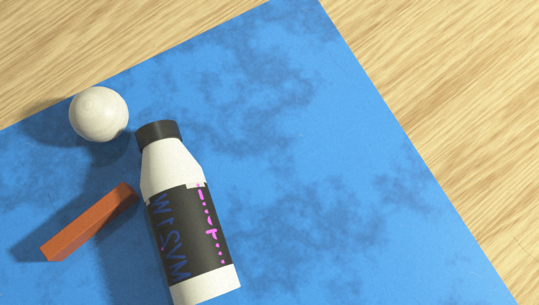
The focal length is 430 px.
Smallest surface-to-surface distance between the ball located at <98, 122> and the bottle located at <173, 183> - 13 mm
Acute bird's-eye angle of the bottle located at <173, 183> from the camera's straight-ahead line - 20°
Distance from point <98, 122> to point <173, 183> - 70 mm
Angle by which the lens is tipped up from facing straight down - 14°
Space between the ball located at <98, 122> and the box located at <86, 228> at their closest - 33 mm
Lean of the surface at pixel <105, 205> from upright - 90°
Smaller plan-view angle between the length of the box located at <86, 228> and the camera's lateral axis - 41°
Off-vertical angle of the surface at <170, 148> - 58°
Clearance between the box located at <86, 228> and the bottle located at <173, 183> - 7 mm
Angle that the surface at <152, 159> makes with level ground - 27°
